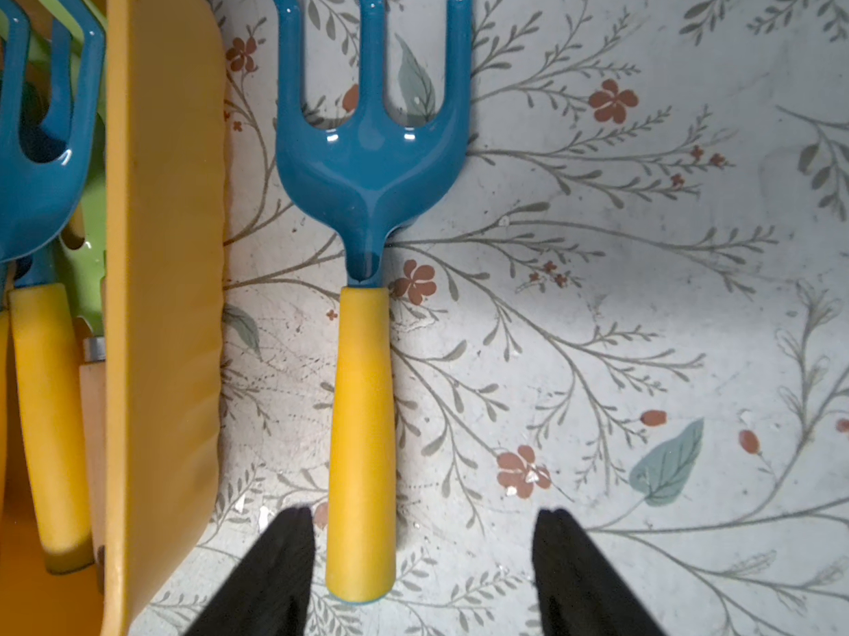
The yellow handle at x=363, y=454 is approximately 2 cm in width.
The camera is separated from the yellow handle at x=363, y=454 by 16 cm.
